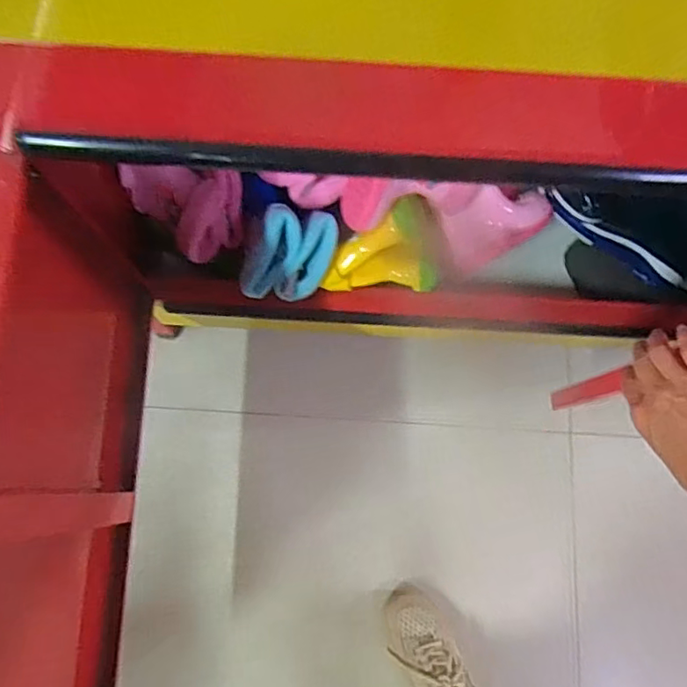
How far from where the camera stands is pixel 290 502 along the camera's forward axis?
0.973 meters

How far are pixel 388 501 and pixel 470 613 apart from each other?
22.2 cm

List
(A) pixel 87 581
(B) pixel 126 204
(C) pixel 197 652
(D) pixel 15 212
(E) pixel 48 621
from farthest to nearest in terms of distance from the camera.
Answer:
(C) pixel 197 652 > (B) pixel 126 204 > (A) pixel 87 581 > (E) pixel 48 621 > (D) pixel 15 212

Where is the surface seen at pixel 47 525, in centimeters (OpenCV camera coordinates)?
(-31.9, 19.7, 61.9)

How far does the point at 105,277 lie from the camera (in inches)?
27.09

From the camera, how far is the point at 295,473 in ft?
3.208

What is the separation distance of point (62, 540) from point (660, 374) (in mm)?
647

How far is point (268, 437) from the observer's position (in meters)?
0.977

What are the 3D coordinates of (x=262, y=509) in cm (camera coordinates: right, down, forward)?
(-13.7, 27.9, 96.6)

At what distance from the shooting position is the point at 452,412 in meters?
1.004

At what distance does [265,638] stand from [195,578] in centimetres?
15.3

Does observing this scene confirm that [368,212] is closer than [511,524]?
Yes

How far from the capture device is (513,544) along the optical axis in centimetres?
97.0

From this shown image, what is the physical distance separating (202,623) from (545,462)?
63.1 cm

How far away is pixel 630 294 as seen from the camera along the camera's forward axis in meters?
0.883

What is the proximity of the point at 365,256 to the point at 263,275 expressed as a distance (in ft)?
0.457

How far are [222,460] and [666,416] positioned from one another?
71.6 cm

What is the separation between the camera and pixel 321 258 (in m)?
0.761

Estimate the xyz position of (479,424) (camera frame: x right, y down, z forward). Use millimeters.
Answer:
(238, 143, 1006)

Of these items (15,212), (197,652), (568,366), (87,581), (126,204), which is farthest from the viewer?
(568,366)

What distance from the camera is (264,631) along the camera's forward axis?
938mm

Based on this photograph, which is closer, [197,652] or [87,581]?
[87,581]
